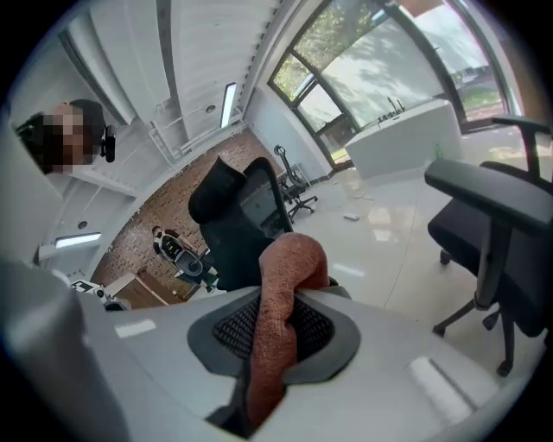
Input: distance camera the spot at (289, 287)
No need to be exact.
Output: 0.1 meters
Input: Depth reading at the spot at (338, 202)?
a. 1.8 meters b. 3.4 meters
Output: a
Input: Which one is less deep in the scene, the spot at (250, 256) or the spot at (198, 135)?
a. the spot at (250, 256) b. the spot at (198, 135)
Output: a
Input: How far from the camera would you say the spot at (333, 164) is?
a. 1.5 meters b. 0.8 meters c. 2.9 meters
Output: c
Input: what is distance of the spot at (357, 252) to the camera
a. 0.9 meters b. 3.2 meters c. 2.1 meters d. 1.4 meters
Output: a
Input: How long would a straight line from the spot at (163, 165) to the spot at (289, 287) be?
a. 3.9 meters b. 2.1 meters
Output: a
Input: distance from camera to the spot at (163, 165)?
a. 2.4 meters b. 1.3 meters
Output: a
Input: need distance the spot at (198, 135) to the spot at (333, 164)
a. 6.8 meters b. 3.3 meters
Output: b
